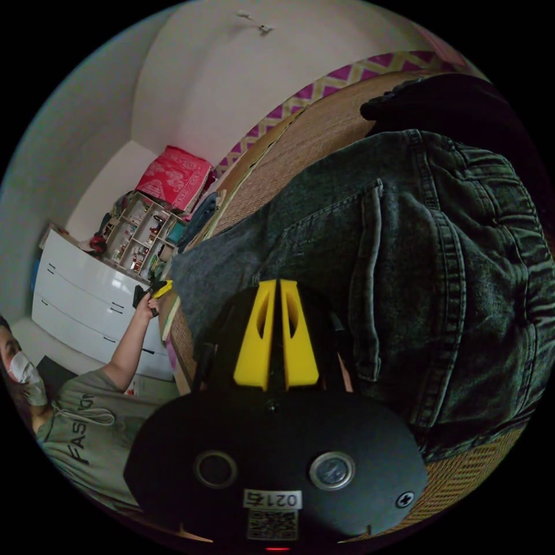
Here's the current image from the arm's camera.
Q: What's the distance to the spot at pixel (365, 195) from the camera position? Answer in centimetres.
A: The depth is 14.3 centimetres.
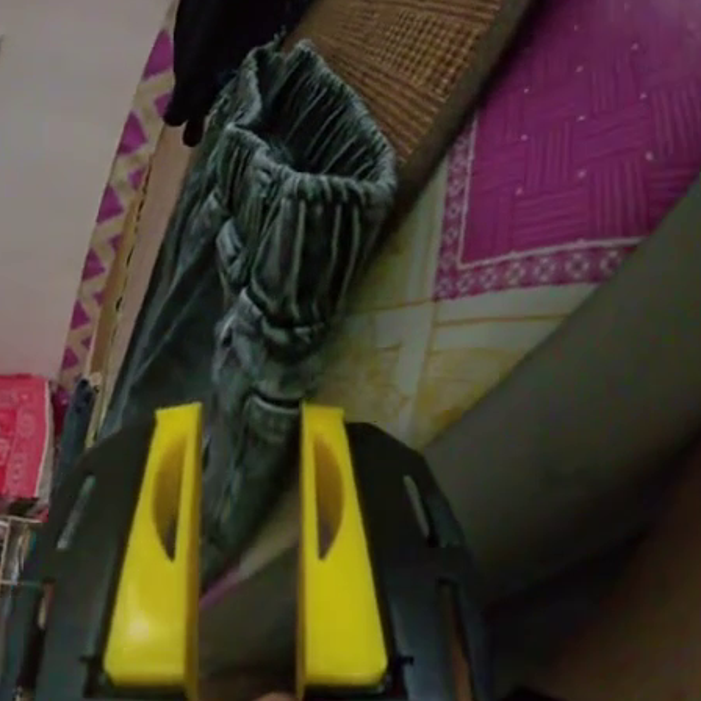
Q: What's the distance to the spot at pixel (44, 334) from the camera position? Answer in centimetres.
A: The depth is 226.5 centimetres.
